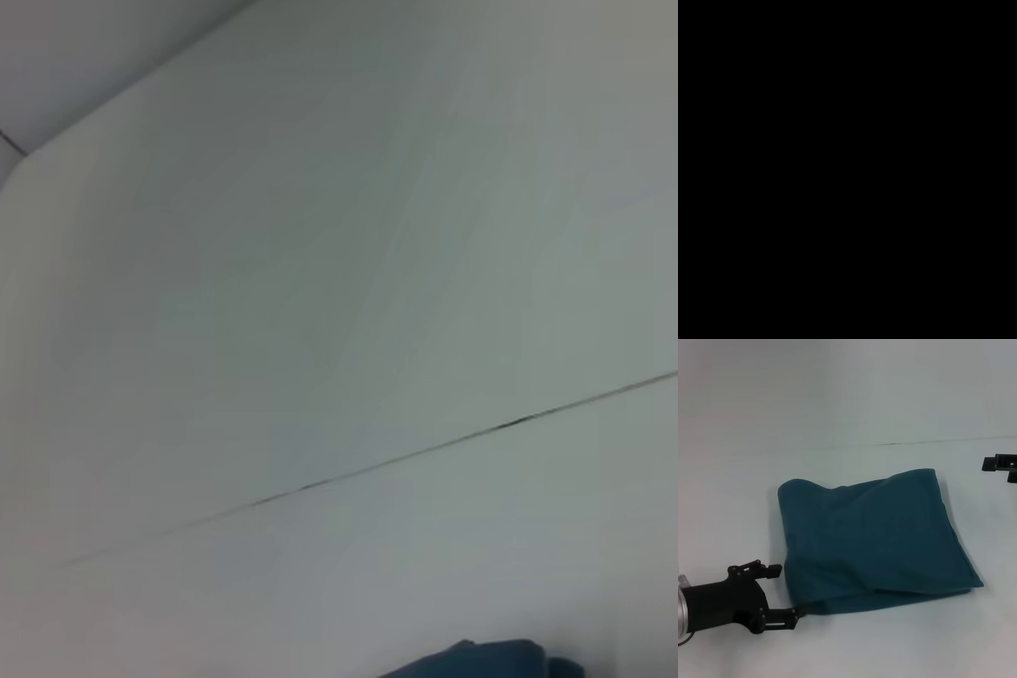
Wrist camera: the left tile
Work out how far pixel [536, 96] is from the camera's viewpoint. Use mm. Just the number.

551

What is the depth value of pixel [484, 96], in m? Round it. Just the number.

0.59

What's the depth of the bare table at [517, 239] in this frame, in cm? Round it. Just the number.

49

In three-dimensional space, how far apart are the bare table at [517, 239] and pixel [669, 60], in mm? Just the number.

112

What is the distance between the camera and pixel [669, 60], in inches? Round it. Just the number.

19

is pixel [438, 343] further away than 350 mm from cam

Yes.

